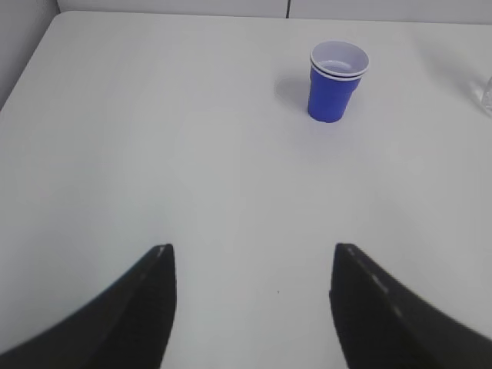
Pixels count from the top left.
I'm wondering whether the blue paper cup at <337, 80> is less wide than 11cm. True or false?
True.
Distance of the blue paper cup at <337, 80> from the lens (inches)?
Around 17.7in.
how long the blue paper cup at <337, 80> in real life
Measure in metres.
Around 0.101m.
